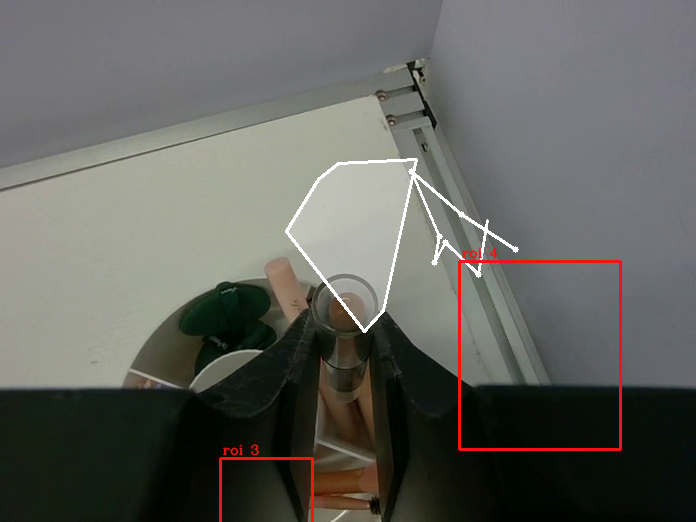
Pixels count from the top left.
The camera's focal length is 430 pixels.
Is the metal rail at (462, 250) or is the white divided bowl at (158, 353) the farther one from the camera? The metal rail
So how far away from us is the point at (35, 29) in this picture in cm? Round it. 28 cm
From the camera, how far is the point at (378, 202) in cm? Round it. 35 cm
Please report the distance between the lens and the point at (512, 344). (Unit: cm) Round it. 33 cm
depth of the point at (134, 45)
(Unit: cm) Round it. 31 cm
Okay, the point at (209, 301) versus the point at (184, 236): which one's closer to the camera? The point at (209, 301)
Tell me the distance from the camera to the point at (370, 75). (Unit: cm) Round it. 41 cm
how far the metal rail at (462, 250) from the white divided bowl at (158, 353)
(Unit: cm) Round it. 24 cm
